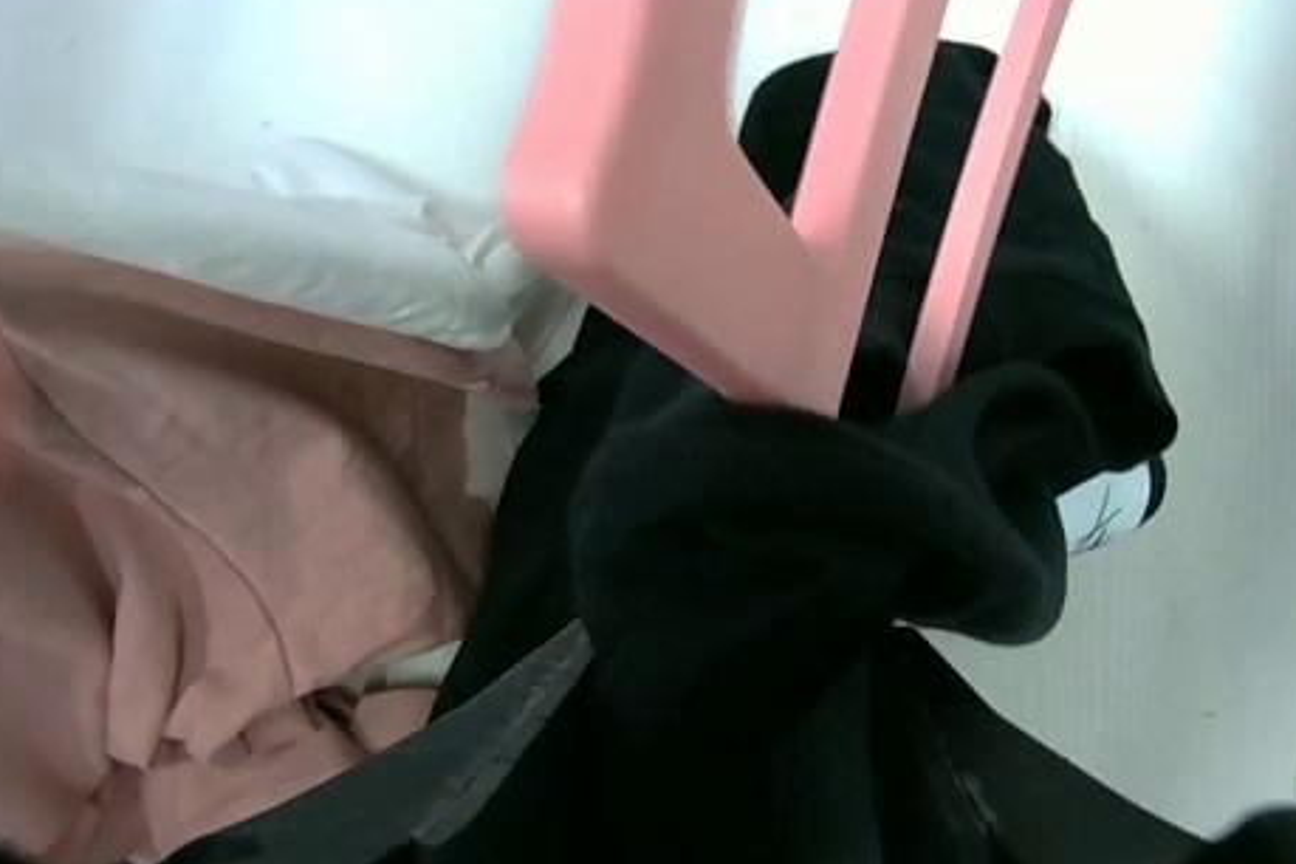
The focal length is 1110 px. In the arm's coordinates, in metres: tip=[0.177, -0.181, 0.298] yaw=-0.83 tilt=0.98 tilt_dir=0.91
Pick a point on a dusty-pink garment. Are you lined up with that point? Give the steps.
Dusty-pink garment: pixel (232, 520)
Going straight down, the gripper lands at: (741, 648)
Gap right in the picture ≈ -0.237 m
Gap up in the picture ≈ 0.036 m
Picture right, in the arm's axes = (cos(yaw), sin(yaw)) = (cos(-0.83), sin(-0.83)) = (0.675, -0.738)
Picture up, in the arm's axes = (-sin(yaw), cos(yaw)) = (0.738, 0.675)
Move = gap right * picture right + gap up * picture up = -0.237 * (0.675, -0.738) + 0.036 * (0.738, 0.675) = (-0.133, 0.199) m
Goal = tip + move = (0.177, -0.181) + (-0.133, 0.199) = (0.044, 0.018) m
Distance to move = sqrt((-0.133)^2 + 0.199^2) = 0.239 m
Lined up (within 0.02 m)? 0.239 >= 0.02, so no
